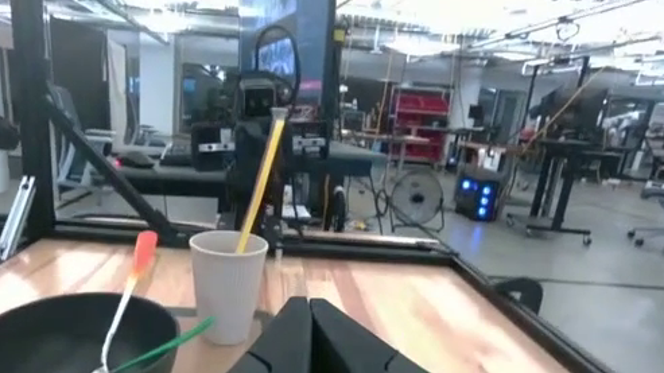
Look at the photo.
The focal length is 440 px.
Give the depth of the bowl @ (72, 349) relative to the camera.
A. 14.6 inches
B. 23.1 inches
A. 14.6 inches
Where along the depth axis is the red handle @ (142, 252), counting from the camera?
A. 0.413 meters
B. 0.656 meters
A. 0.413 meters
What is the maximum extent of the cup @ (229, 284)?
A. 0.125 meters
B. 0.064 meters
A. 0.125 meters
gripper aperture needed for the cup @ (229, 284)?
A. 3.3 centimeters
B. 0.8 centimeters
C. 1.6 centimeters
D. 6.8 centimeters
D. 6.8 centimeters
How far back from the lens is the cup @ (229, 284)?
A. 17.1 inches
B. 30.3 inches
A. 17.1 inches
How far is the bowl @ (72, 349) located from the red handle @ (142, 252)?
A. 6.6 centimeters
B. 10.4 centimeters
B. 10.4 centimeters
